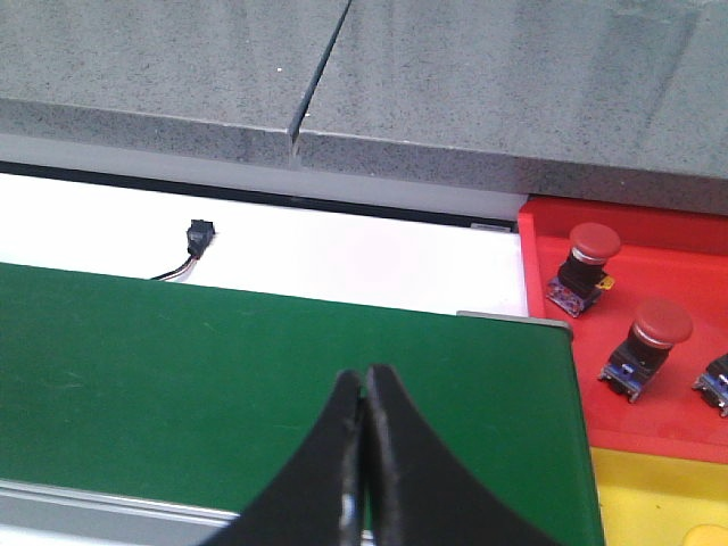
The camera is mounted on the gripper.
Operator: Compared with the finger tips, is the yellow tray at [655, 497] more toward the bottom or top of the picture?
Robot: Bottom
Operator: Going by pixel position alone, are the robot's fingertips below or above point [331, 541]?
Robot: Above
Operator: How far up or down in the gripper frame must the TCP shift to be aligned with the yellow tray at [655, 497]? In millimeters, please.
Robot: 204 mm down
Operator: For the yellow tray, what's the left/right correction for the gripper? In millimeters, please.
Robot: 188 mm to the right
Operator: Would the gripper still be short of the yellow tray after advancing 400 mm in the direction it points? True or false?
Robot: False
